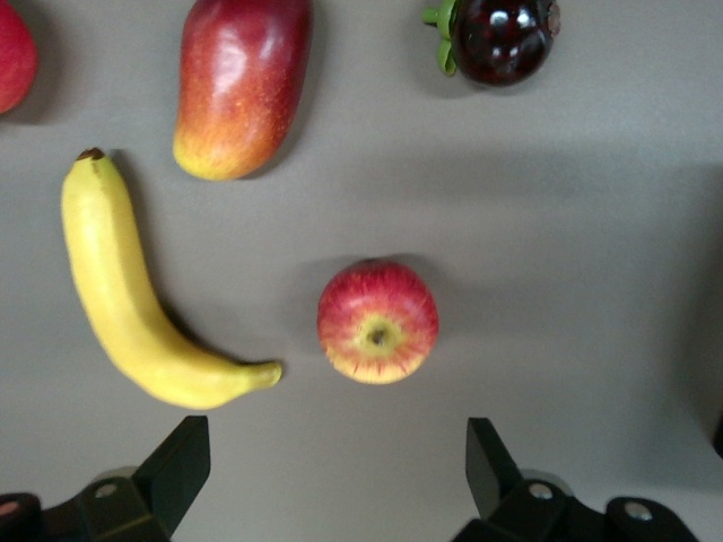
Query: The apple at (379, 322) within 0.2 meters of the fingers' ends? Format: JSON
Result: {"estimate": true}
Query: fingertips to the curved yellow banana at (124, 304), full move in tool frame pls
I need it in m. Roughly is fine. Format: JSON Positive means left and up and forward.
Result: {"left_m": 0.14, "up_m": 0.03, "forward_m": 0.12}
